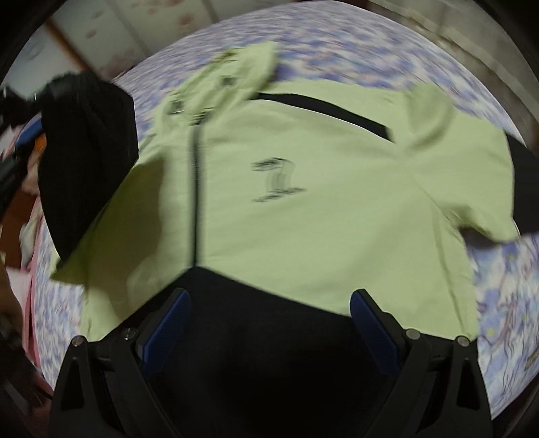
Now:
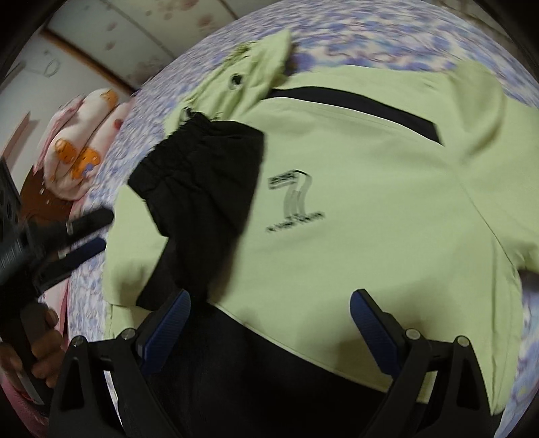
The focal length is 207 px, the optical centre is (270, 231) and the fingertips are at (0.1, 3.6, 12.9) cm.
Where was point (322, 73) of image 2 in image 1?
[301, 83]
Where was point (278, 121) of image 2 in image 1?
[263, 119]
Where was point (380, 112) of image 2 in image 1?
[346, 117]
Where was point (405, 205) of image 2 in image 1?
[363, 183]
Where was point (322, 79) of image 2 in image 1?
[301, 88]
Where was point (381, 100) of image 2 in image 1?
[348, 108]
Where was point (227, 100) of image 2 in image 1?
[216, 98]
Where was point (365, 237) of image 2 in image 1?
[331, 205]
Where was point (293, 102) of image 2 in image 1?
[278, 105]
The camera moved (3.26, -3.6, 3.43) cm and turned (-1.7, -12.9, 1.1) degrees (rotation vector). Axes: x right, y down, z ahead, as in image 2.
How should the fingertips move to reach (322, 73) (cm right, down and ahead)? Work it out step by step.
Match in image 1: (301, 83)
Lens distortion: too large to triangulate
Depth by eye ~ 19.3 cm
Right of the camera ~ 6.4 cm
Down from the camera ~ -19.5 cm
Offset = (right, down, depth) - fingertips = (6.4, -19.5, 19.3) - (0.1, 3.6, 12.9) = (6.3, -23.1, 6.4) cm
Between the fingers? no
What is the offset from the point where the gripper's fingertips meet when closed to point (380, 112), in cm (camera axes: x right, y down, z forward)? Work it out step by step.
Match in image 1: (346, 117)
Lens distortion: too large to triangulate
Depth by eye ~ 14.6 cm
Right of the camera ~ 10.0 cm
Down from the camera ~ -10.9 cm
Offset = (right, down, depth) - fingertips = (10.0, -10.9, 14.6) - (0.1, 3.6, 12.9) = (9.9, -14.5, 1.7) cm
Between the fingers? no
